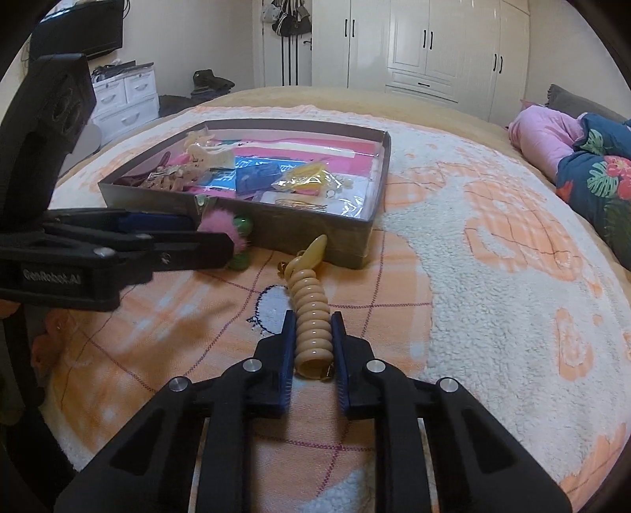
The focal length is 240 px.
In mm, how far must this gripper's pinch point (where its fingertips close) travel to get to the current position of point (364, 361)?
50

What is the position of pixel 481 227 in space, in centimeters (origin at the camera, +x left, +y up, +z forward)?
(-15.8, 3.0, 18.6)

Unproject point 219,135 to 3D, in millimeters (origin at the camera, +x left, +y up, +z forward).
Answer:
(157, 207, 346)

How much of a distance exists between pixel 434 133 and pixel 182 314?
1.898 feet

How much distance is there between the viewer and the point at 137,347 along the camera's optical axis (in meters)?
0.099

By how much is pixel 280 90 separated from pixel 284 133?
3.439 ft

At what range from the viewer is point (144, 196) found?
16.8 cm

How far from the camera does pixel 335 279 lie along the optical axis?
0.146 metres

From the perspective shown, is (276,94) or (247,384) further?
(276,94)

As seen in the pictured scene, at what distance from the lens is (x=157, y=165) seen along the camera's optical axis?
258 millimetres

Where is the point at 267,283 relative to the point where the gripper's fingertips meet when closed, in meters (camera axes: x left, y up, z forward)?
(0.029, 0.022, 0.015)

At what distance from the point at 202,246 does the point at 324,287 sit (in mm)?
72

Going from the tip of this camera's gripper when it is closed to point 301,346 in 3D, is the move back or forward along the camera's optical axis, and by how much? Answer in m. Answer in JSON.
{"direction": "back", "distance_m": 0.031}

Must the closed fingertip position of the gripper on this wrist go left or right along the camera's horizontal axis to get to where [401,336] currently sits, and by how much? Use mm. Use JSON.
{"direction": "right", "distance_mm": 44}

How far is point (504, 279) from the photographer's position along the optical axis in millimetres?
139

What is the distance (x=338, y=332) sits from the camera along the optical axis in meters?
0.100

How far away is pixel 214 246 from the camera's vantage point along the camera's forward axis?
0.366 ft

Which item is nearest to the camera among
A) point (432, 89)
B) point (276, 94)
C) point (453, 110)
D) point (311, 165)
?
point (311, 165)

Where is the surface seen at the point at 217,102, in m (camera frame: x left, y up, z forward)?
(0.404, 0.660, 0.803)

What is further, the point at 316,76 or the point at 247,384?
the point at 316,76

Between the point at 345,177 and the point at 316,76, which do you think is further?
the point at 316,76

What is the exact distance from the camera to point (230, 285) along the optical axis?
5.53 inches

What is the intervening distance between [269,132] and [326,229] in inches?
10.44

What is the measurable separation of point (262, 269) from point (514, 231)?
24.9 centimetres

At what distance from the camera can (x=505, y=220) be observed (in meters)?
0.200

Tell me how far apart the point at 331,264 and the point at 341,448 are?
108 millimetres

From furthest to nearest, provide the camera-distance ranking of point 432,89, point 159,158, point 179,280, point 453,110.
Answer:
point 432,89, point 453,110, point 159,158, point 179,280
